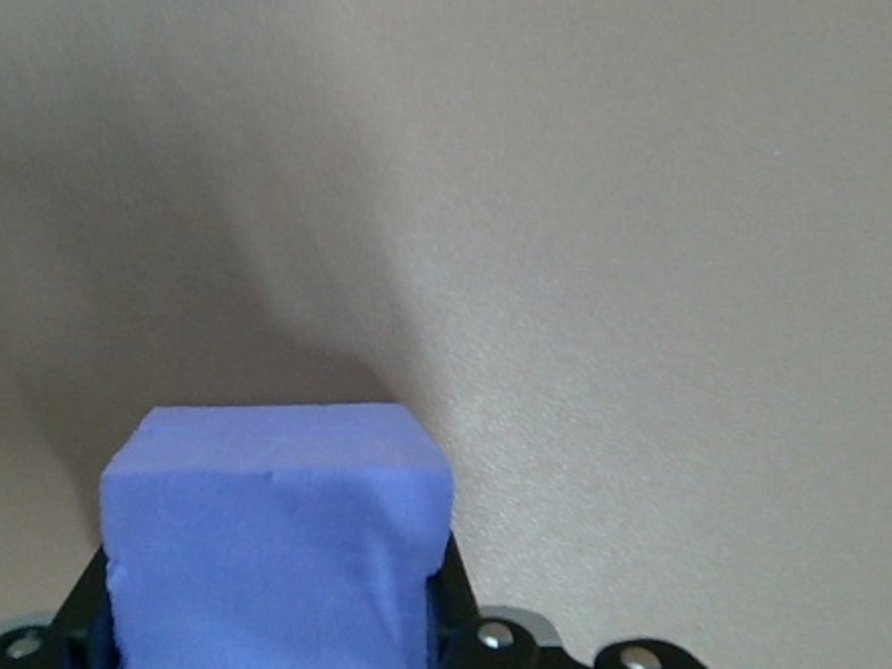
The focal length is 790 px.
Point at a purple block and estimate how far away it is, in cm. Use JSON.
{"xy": [276, 538], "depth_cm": 13.3}
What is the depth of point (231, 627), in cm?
13.3
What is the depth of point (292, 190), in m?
0.19
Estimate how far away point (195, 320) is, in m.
0.19
